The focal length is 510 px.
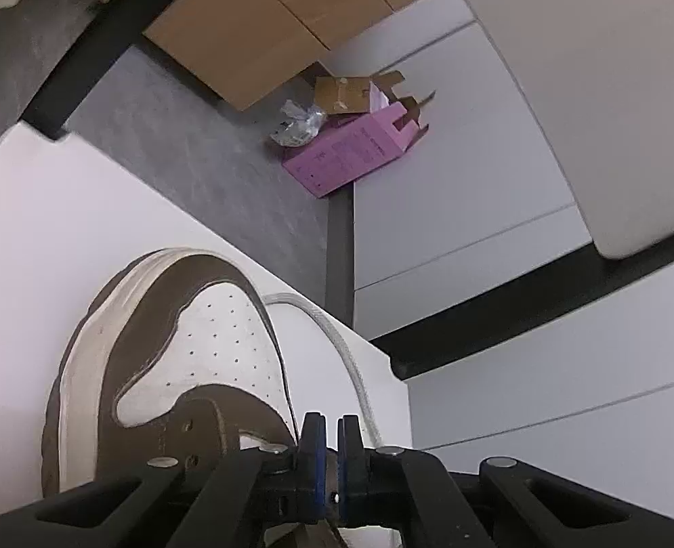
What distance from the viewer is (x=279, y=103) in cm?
120.2

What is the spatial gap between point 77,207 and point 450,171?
887 millimetres

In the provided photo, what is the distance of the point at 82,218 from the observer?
0.695 feet

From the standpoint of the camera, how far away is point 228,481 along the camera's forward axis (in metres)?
0.085

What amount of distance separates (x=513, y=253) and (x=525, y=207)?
0.305ft

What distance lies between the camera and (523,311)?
0.355 meters

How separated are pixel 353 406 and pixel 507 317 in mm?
133

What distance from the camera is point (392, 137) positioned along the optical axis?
3.448 feet

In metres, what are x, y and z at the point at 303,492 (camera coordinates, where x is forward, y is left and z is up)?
(0.094, 0.007, -0.043)

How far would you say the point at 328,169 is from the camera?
113.5 cm

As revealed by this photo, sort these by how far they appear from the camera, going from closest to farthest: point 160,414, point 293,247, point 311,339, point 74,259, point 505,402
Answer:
point 160,414 < point 74,259 < point 311,339 < point 505,402 < point 293,247

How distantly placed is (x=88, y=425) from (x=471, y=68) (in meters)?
1.195

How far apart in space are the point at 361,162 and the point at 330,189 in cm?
11.3

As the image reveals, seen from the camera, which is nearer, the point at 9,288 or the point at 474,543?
the point at 474,543

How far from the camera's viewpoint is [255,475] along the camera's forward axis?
0.089 metres

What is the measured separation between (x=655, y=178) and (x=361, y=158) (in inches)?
34.57

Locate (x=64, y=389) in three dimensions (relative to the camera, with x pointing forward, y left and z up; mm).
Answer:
(161, 99, -41)

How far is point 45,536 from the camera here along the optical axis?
6.0 cm

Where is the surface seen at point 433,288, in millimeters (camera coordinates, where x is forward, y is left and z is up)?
(895, -171, -26)

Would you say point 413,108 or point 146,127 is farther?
point 413,108

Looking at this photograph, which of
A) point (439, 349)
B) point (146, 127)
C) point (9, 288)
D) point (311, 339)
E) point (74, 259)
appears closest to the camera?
point (9, 288)

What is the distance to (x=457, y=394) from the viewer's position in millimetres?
745
